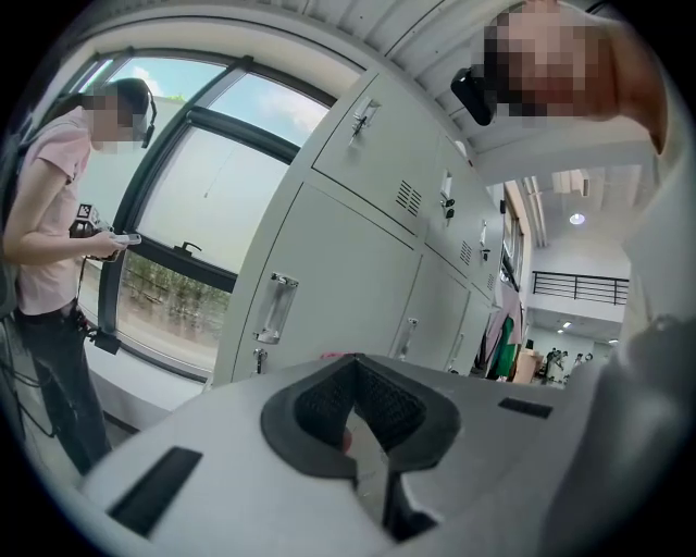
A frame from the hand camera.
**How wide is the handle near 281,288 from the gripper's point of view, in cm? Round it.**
4 centimeters

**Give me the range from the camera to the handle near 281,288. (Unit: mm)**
229 millimeters

